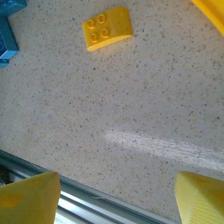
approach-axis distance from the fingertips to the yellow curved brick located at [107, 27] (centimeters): 16.3
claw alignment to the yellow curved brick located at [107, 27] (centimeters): 1.0 left, 6.4 up
